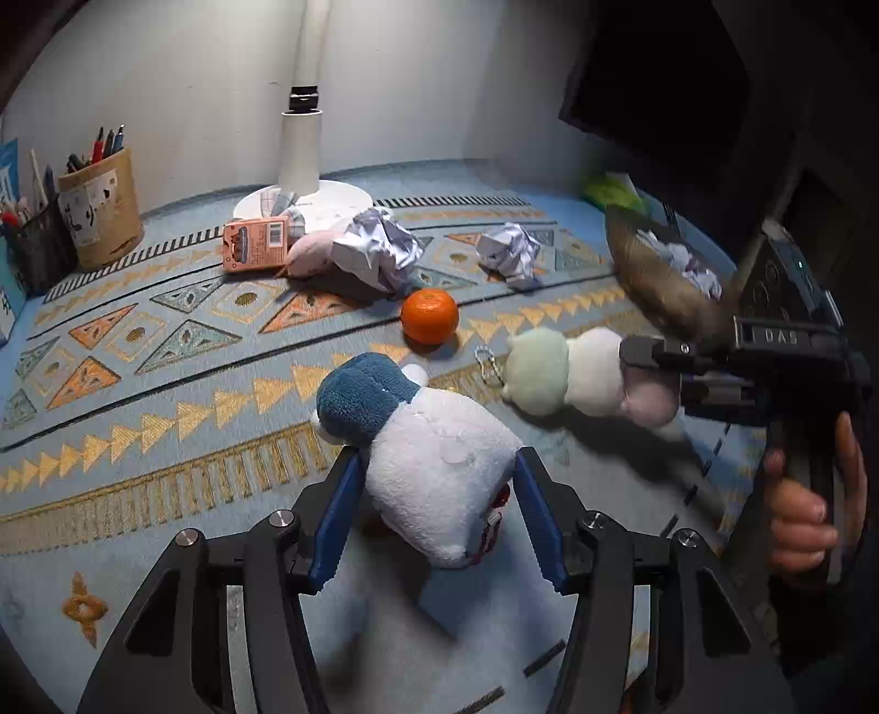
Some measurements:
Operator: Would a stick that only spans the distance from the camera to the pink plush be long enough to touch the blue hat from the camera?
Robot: yes
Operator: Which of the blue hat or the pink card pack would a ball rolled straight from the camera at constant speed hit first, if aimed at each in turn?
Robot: the blue hat
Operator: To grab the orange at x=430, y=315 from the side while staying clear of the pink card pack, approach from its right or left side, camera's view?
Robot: right
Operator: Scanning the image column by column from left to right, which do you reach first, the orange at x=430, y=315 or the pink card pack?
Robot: the pink card pack
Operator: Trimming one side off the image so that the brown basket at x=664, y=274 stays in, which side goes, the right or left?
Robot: left
